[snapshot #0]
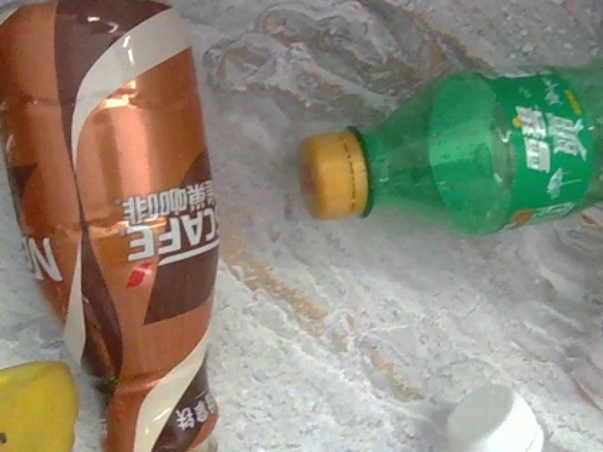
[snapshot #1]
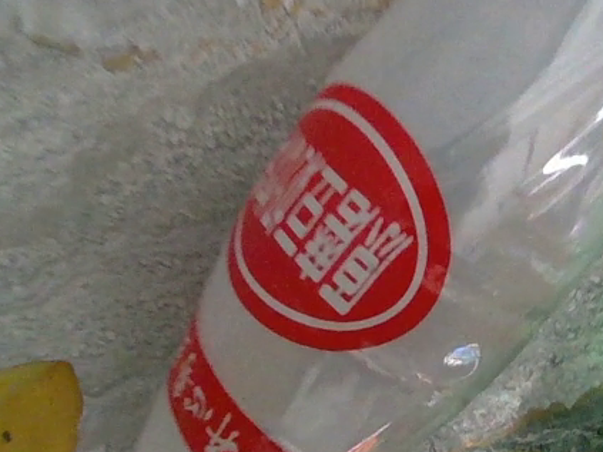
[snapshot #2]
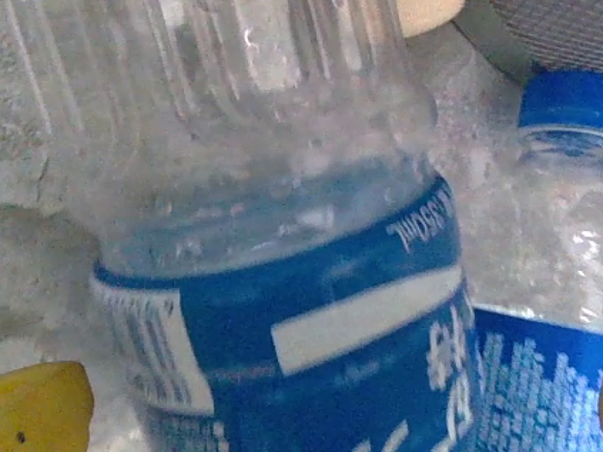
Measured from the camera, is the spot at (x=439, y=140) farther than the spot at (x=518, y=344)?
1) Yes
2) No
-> 1
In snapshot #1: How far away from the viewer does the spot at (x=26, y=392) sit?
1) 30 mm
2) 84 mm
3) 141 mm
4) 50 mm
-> 2
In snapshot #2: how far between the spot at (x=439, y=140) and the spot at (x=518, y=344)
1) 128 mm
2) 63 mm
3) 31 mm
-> 2
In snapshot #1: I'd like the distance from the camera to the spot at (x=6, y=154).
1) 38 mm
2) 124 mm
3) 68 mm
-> 2
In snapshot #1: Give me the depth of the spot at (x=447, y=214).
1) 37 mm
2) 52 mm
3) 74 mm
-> 3
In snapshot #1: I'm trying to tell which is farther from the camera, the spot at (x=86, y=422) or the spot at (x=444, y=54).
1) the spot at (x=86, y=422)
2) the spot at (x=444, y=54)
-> 1
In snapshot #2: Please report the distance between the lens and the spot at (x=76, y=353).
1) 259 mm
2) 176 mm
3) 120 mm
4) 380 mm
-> 3
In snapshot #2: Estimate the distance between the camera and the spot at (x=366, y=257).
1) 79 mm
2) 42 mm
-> 1
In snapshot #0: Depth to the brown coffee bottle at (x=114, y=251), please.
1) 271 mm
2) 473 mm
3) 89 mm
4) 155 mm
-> 4
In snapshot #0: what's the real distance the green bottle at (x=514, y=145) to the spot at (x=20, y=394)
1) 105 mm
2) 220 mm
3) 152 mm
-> 3
